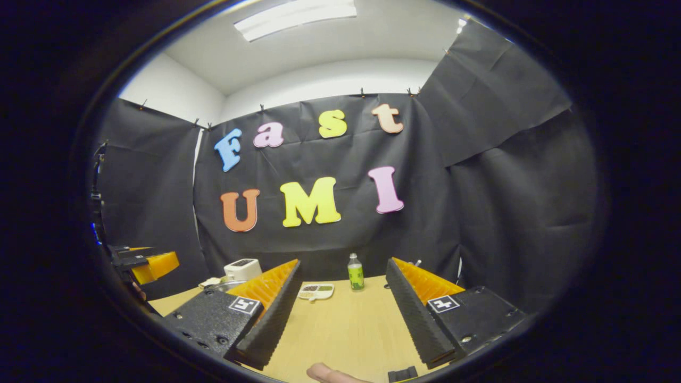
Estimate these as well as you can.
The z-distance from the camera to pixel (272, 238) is 96.2 centimetres.
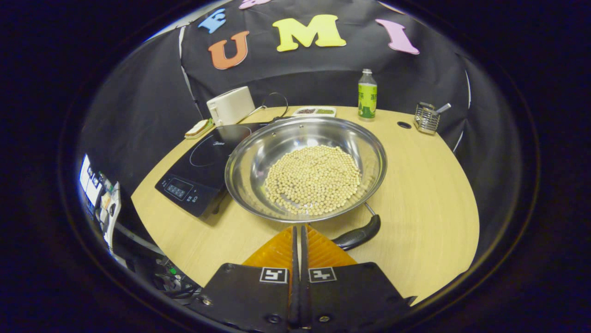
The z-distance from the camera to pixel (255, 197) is 23.2 centimetres.
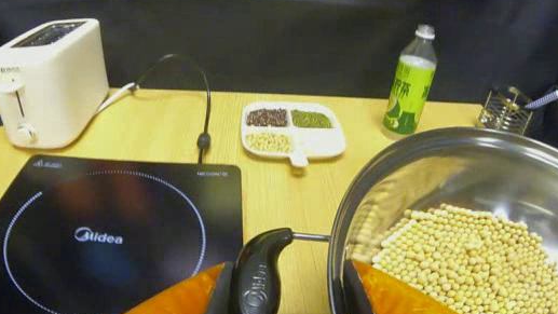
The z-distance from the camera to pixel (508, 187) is 21.7 centimetres.
